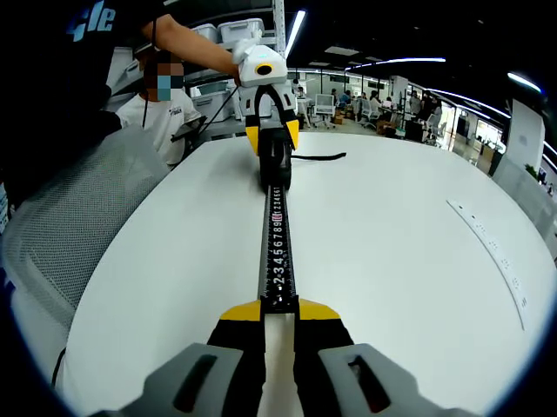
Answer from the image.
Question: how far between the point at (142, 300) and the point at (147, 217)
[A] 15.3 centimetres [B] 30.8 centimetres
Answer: A

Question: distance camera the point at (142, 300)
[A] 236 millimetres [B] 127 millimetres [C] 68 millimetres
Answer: B

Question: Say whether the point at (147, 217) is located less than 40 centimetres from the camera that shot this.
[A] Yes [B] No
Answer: A

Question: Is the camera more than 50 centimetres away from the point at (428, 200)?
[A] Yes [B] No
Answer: B

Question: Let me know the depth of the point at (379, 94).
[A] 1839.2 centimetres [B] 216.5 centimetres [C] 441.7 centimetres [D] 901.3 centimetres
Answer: C

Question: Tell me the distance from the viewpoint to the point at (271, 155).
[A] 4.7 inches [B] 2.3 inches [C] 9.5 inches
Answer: C

